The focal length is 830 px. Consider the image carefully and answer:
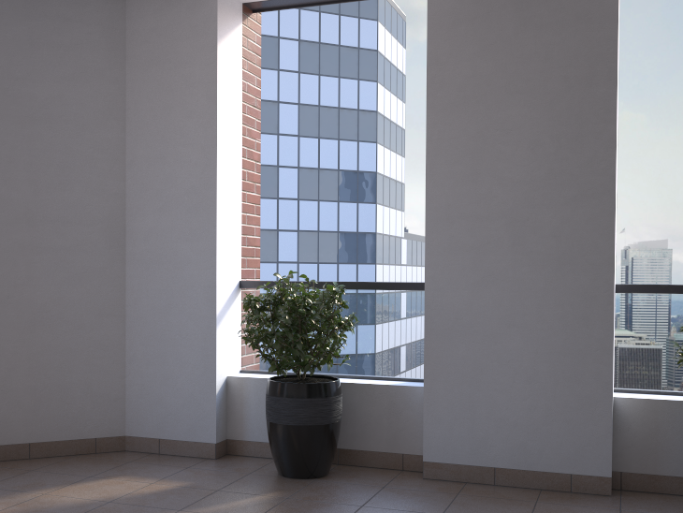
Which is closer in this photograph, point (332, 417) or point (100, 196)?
point (332, 417)

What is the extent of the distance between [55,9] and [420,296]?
9.33 ft

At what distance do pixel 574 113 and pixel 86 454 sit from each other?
3534 millimetres

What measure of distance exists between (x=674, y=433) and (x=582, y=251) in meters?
1.07

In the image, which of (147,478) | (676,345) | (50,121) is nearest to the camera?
(676,345)

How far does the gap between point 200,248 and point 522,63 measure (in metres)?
2.17

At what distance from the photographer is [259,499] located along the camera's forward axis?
4.16 metres

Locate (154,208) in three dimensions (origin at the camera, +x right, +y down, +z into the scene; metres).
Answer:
(-1.18, -0.30, 5.22)

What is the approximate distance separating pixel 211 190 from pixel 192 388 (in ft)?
4.03

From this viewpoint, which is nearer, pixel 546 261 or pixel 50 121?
pixel 546 261

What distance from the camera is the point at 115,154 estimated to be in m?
5.27

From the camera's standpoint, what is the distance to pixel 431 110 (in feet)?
15.3

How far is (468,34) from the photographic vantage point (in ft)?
15.1

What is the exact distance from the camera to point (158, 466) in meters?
4.84

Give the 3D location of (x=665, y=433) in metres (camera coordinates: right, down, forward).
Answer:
(1.70, 0.93, 4.37)

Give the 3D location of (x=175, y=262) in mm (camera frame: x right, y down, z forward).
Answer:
(-1039, 39, 5166)

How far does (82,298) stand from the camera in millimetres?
5158

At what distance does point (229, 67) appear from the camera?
207 inches

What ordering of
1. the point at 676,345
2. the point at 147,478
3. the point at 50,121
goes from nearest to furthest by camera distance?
the point at 676,345 < the point at 147,478 < the point at 50,121

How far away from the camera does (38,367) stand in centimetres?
503

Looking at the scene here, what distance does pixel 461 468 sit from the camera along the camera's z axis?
4.56 metres

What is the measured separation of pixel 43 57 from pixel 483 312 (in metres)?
3.06

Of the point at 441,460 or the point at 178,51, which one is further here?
the point at 178,51
